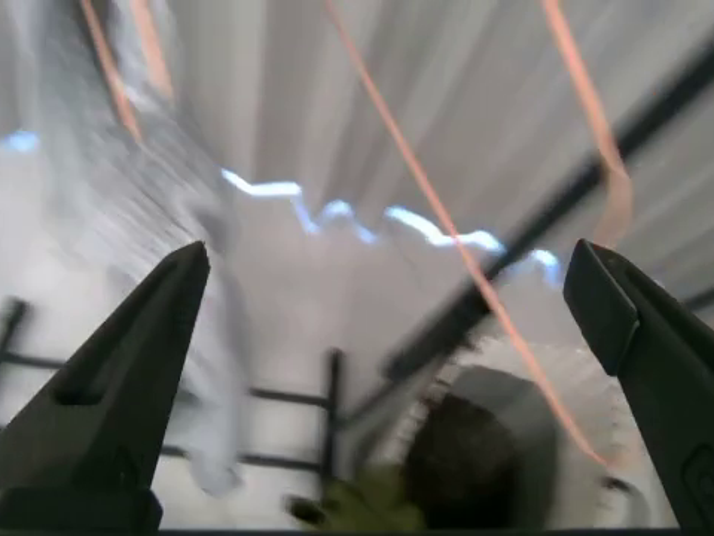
The depth of the point at column 360, row 314 is 125 cm.
The actual distance between the point at column 365, row 316 and the point at column 284, row 52 is close to 65 cm.
Seen from the camera, the point at column 20, row 146 lies at a depth of 129 cm.
The vector from the point at column 557, row 356 to the point at column 360, row 314 has a length of 54 cm.
Between the point at column 284, row 52 and the point at column 365, row 316, the more distant from the lens is the point at column 365, row 316.
The camera is separated from the point at column 280, row 219 by 135 cm.
From the lens, the point at column 557, row 356 is about 83 cm away.
The point at column 445, row 142 is at a depth of 106 cm.
